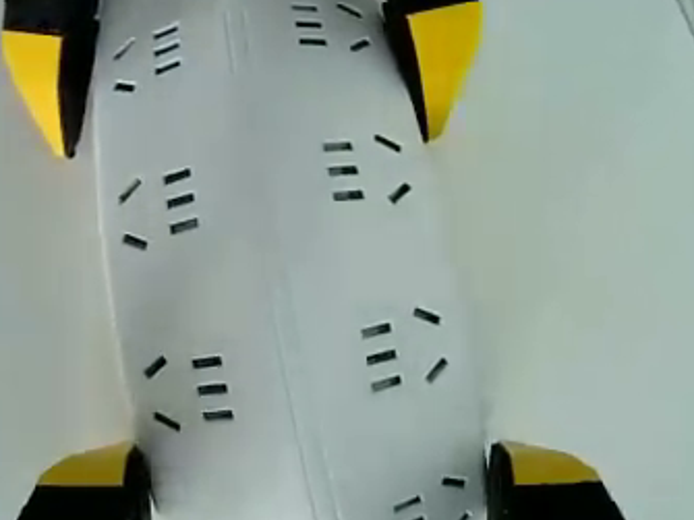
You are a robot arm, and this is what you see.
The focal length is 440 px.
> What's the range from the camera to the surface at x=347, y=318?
0.102 m.
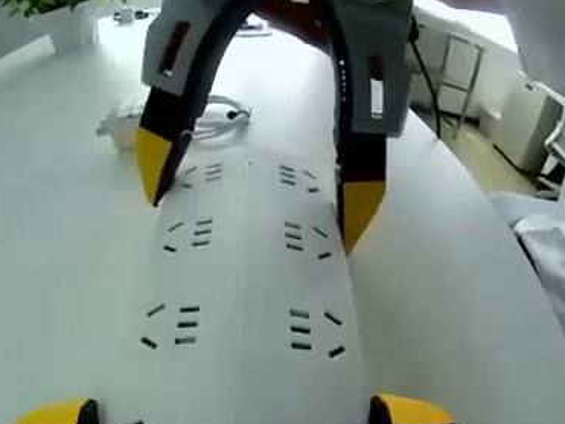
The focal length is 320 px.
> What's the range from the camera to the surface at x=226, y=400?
0.082 m.
